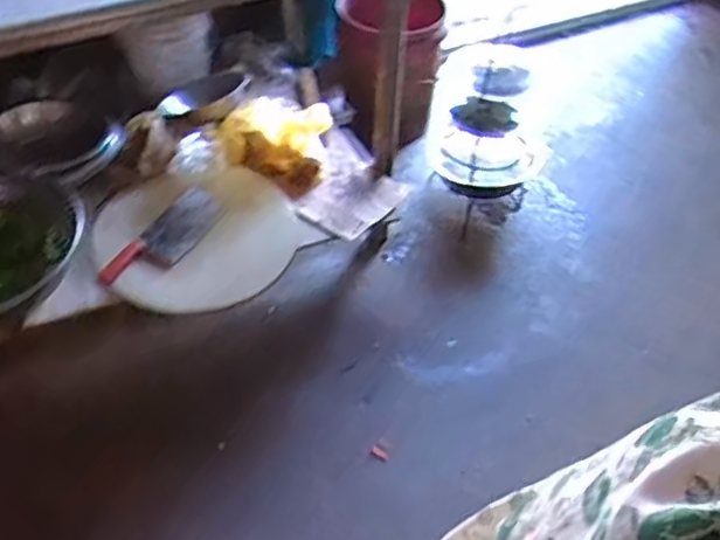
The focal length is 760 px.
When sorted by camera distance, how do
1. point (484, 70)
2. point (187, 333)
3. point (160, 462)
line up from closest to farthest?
1. point (160, 462)
2. point (187, 333)
3. point (484, 70)

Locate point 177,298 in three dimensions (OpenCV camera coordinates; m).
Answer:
(-0.382, 0.060, 1.579)

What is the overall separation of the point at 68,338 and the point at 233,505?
489 mm

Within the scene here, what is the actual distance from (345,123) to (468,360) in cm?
72.5

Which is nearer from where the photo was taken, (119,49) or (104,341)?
(104,341)

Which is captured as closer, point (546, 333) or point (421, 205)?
point (546, 333)

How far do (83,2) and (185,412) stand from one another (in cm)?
100.1

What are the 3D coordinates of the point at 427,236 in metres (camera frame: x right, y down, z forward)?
(0.187, -0.093, 2.100)

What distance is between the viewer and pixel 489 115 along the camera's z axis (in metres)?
2.125

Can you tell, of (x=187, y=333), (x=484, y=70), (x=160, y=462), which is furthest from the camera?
(x=484, y=70)

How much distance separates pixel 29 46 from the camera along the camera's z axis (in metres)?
1.455

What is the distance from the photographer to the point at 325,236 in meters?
1.712

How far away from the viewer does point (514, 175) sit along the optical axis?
7.238ft

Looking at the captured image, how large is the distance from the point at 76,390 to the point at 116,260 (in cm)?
28.1

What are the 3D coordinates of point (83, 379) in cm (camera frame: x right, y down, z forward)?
(-57.2, 22.6, 156.5)

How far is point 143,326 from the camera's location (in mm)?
1645

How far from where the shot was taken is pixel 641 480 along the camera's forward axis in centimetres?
21.1

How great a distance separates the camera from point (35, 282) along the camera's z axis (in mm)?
1535

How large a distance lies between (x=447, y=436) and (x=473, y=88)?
933mm

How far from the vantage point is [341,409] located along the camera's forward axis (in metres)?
1.661

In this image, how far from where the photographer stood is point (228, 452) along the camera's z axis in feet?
5.200

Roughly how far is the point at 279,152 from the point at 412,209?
435mm
